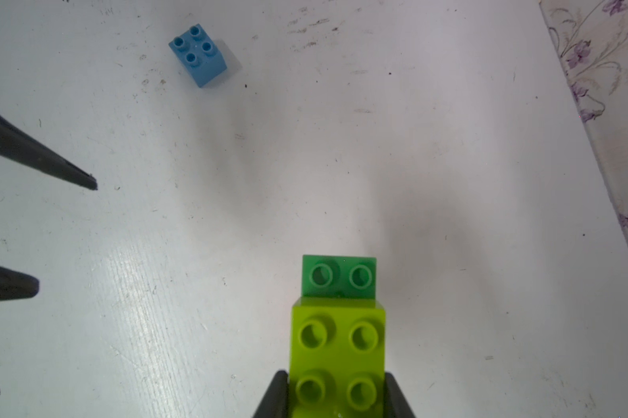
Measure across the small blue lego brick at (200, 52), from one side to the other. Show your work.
Real size ≈ 3.0 cm
Edges: (183, 65), (214, 43)
Apparent size = √((214 − 183)² + (65 − 43)²) = 38 px
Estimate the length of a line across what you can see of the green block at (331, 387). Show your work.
Real size ≈ 3.0 cm
Edges: (289, 386), (383, 389)
Apparent size = √((383 − 289)² + (389 − 386)²) = 94 px
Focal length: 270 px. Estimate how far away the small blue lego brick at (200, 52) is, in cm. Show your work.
Distance = focal length × real size / apparent size = 270 × 3.0 / 38 = 21.3 cm
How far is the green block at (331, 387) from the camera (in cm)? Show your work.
Distance = focal length × real size / apparent size = 270 × 3.0 / 94 = 8.6 cm
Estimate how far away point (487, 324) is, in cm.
25.2
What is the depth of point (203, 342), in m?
0.226
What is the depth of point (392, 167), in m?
0.252
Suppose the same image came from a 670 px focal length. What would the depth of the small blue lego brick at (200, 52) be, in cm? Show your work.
Distance = focal length × real size / apparent size = 670 × 3.0 / 38 = 52.9 cm
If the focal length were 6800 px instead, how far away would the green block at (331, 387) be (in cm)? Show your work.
Distance = focal length × real size / apparent size = 6800 × 3.0 / 94 = 217.0 cm
